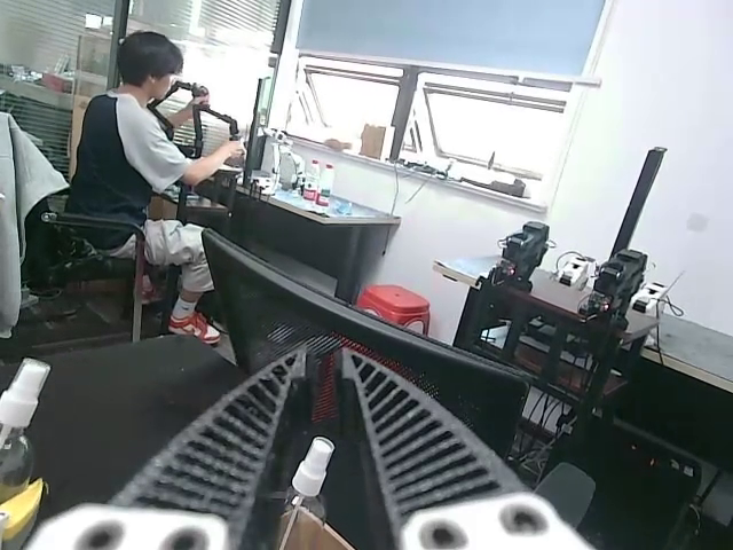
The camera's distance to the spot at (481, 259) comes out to one hundred sixty-five centimetres.
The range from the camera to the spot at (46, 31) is two hundred thirty centimetres.
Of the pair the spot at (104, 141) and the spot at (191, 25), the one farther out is the spot at (191, 25).
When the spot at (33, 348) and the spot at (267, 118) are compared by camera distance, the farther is the spot at (267, 118).
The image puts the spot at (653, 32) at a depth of one hundred sixty-six centimetres.
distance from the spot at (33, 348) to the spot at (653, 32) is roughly two hundred twenty-three centimetres
